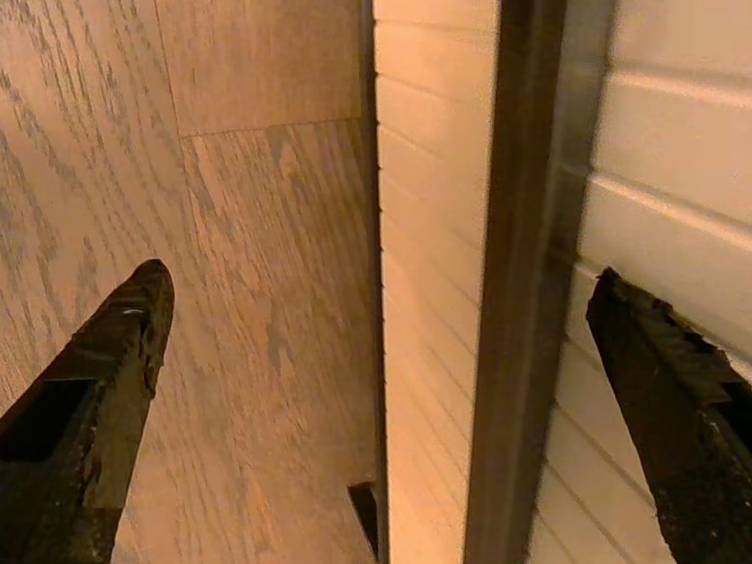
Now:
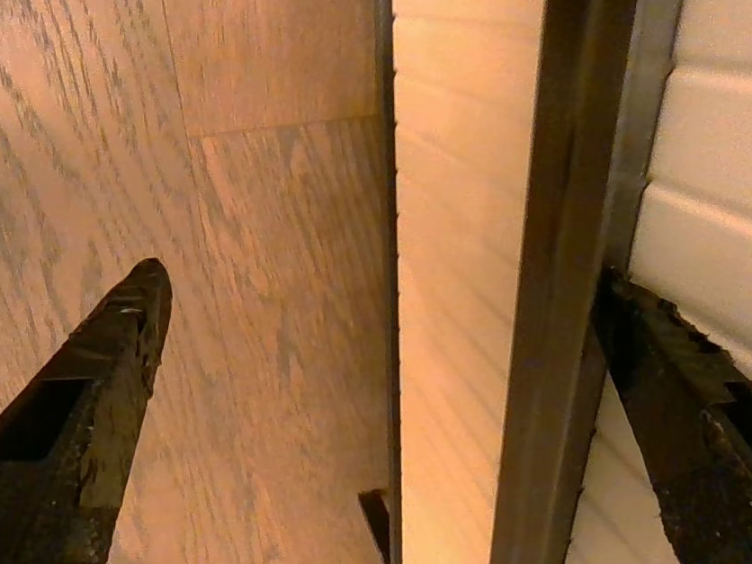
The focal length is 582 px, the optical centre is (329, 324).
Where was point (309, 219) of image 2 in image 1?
[298, 216]
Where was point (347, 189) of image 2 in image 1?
[335, 188]
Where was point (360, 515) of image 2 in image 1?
[349, 508]
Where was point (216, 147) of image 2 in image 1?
[207, 147]
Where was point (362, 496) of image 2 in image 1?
[351, 488]
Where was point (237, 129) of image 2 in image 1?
[227, 129]
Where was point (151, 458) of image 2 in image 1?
[145, 450]
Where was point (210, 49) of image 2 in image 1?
[201, 53]
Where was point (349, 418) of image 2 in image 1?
[338, 412]
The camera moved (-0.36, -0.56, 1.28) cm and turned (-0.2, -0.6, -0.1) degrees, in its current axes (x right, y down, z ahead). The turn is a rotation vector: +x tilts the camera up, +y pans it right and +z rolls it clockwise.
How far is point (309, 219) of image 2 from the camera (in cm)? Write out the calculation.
Match in image 1: (298, 216)
Lens distortion: small
With the camera's turn undone = (298, 216) rotated by (0.2, 0.6, 0.1) degrees = (304, 214)
Parallax in x = 304 - 309 = -5 px, too small to triangulate
Estimated depth ≈ 39.0 cm
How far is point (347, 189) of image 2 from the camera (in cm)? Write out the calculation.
Match in image 1: (335, 188)
Lens distortion: small
With the camera's turn undone = (335, 188) rotated by (0.2, 0.6, 0.1) degrees = (341, 186)
Parallax in x = 341 - 347 = -6 px, too small to triangulate
Estimated depth ≈ 38.7 cm
